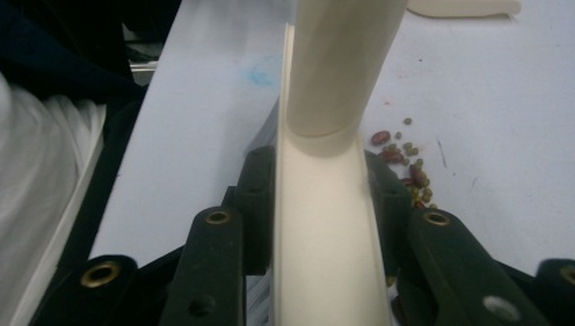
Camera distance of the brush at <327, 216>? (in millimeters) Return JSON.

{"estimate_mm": 81}

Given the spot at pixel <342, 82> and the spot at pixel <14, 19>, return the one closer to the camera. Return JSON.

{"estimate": "spot at pixel <342, 82>"}

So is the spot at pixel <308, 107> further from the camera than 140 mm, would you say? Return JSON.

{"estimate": false}

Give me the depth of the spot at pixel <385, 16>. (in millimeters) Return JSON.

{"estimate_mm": 65}

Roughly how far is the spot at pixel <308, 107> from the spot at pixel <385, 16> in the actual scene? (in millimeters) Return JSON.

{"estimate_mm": 32}

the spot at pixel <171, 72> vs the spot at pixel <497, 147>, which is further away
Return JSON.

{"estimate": "spot at pixel <171, 72>"}

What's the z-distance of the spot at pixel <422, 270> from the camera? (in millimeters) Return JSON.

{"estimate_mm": 65}

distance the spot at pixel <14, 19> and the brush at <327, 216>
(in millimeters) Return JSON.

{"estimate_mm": 275}

